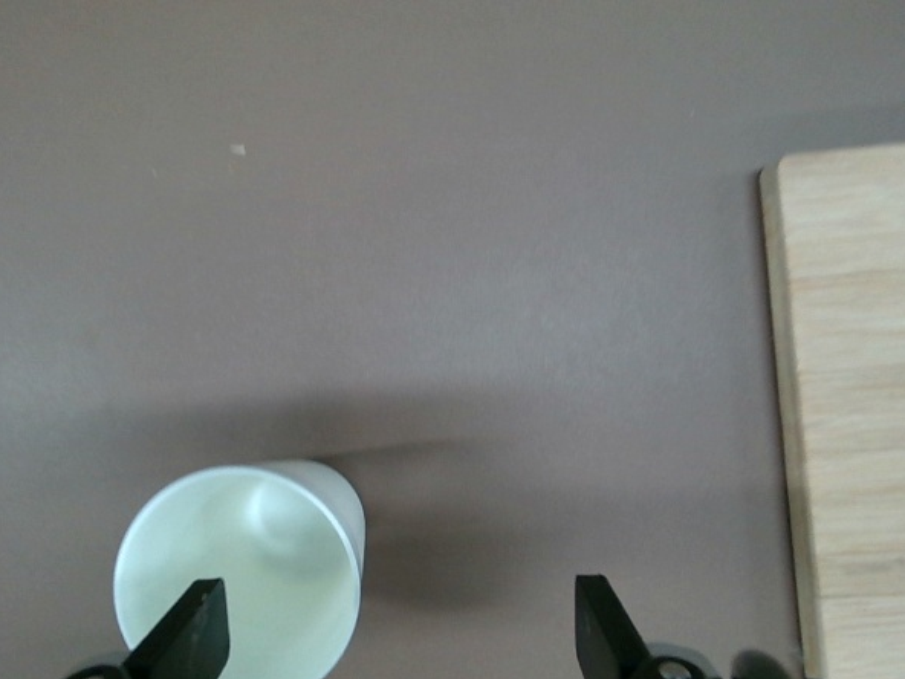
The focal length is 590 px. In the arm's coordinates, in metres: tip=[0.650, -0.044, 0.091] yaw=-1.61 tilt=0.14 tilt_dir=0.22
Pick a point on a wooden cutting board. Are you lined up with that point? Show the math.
Wooden cutting board: at (844, 210)
Where the gripper would land: (420, 509)
Error right in the picture ≈ 0.177 m
Error up in the picture ≈ 0.124 m
Picture right, in the arm's axes = (cos(yaw), sin(yaw)) = (cos(-1.61), sin(-1.61)) = (-0.039, -0.999)
Picture up, in the arm's axes = (-sin(yaw), cos(yaw)) = (0.999, -0.039)
Move = error right · picture right + error up · picture up = 0.177 · (-0.039, -0.999) + 0.124 · (0.999, -0.039) = (0.117, -0.182) m
New position = tip + move = (0.650, -0.044) + (0.117, -0.182) = (0.767, -0.226) m
Distance to move = √(0.117² + (-0.182)²) = 0.216 m
Lined up (within 0.02 m)? 0.216 ≥ 0.02, so no
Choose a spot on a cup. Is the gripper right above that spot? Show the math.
Cup: at (277, 528)
Where the gripper would land: (420, 509)
Error right in the picture ≈ -0.064 m
Error up in the picture ≈ -0.008 m
Picture right, in the arm's axes = (cos(yaw), sin(yaw)) = (cos(-1.61), sin(-1.61)) = (-0.039, -0.999)
Picture up, in the arm's axes = (-sin(yaw), cos(yaw)) = (0.999, -0.039)
Move = error right · picture right + error up · picture up = -0.064 · (-0.039, -0.999) + (-0.008) · (0.999, -0.039) = (-0.005, 0.064) m
New position = tip + move = (0.650, -0.044) + (-0.005, 0.064) = (0.645, 0.020) m
Distance to move = √((-0.005)² + 0.064²) = 0.064 m
Lined up (within 0.02 m)? 0.064 ≥ 0.02, so no
